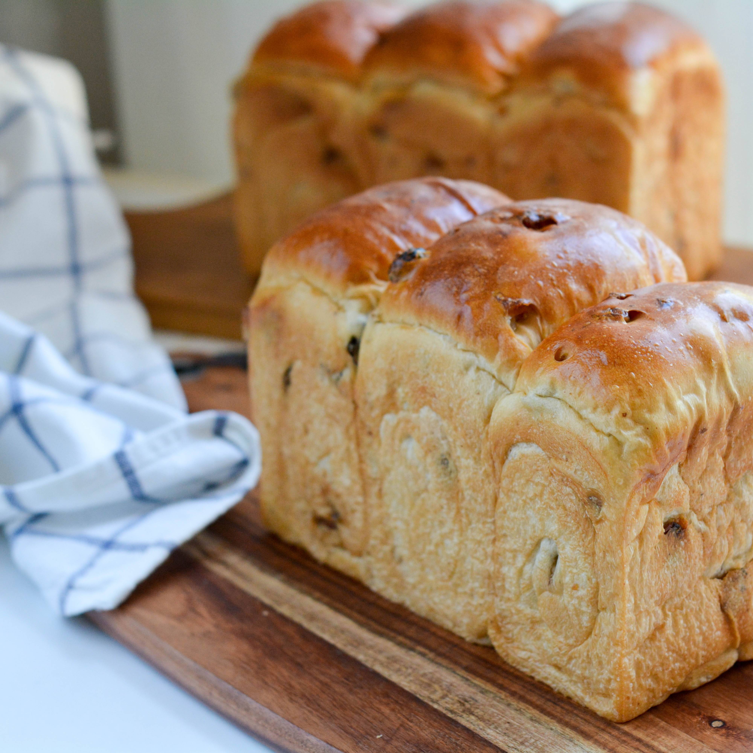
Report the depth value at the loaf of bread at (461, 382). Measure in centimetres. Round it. 51
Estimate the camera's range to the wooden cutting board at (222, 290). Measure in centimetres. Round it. 84
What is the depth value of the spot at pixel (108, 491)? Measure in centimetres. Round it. 59
